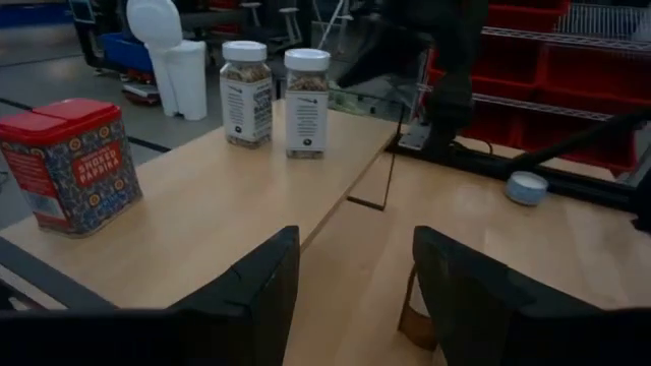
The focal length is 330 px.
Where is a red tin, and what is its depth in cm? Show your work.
Position in the image: (70, 162)
Edges: (53, 103), (87, 232)
Span in the image = √((87 − 53)² + (232 − 103)²) = 133 px
Real span ≈ 9.4 cm
Depth = focal length × real span ÷ span in the image = 330 × 9.4 ÷ 133 = 23.3 cm
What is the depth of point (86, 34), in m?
3.415
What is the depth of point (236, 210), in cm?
27.4
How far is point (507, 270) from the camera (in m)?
0.073
